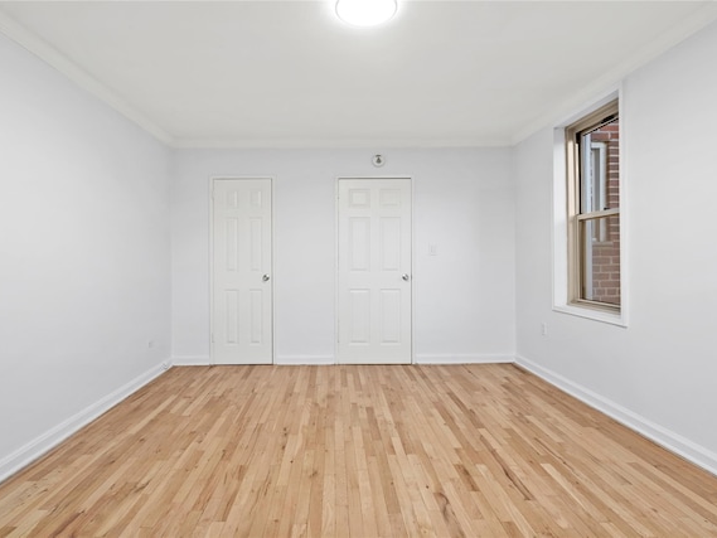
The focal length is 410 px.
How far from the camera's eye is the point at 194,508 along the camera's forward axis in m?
1.86

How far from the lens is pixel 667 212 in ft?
7.67

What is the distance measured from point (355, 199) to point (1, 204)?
2912 millimetres

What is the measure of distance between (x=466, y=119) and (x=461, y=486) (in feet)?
9.96

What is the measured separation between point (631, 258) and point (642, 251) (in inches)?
3.9

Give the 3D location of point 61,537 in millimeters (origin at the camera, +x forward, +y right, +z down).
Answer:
(1683, -1190, 1076)

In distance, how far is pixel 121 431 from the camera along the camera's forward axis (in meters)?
2.72

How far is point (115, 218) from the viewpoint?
330 cm

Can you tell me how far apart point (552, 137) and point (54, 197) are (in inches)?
150

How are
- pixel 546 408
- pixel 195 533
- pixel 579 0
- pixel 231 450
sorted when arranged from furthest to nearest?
pixel 546 408, pixel 231 450, pixel 579 0, pixel 195 533

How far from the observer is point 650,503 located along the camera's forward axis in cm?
181

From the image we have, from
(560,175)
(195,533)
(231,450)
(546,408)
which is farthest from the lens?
(560,175)

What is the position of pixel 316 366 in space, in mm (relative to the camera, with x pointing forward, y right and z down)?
(4359, -435, 1026)

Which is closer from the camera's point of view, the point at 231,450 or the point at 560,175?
the point at 231,450

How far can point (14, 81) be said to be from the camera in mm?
2276

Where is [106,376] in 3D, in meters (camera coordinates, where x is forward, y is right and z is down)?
(3.14, -1.89, 0.80)

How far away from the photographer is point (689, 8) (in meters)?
2.06

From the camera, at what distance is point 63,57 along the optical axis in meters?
2.60

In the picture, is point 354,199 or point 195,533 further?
point 354,199

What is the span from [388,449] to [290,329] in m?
2.25

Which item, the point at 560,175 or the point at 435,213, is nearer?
the point at 560,175

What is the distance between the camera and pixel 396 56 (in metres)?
2.58

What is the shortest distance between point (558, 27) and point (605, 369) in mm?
2267
